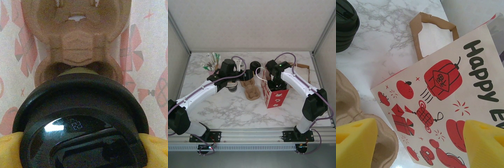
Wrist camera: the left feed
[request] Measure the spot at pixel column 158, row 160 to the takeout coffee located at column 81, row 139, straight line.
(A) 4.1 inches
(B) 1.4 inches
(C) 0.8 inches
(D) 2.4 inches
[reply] (B) 1.4 inches
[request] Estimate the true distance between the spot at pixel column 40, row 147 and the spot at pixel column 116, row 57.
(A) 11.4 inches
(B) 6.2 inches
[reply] (B) 6.2 inches
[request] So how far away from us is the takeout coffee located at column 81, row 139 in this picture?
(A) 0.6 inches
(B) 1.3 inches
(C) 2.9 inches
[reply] (C) 2.9 inches
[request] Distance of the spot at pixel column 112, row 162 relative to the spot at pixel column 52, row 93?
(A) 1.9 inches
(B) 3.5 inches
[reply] (A) 1.9 inches
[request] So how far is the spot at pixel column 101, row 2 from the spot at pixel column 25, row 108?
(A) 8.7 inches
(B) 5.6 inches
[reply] (B) 5.6 inches
